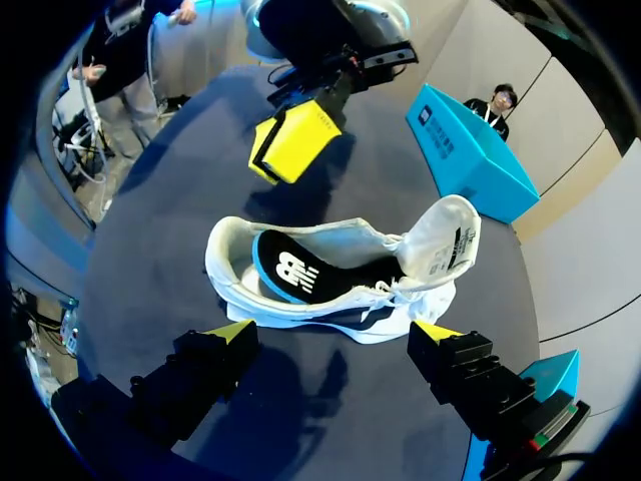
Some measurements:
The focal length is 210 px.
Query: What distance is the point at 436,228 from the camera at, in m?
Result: Approximately 0.155 m.
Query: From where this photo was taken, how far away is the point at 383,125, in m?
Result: That's 0.484 m.
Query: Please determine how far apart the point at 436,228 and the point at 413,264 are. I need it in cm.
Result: 3.9 cm or so.
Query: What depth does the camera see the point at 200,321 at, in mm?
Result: The point at 200,321 sits about 194 mm away.
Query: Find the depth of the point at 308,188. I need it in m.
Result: It's 0.316 m away.
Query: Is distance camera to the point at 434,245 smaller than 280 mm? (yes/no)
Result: Yes.
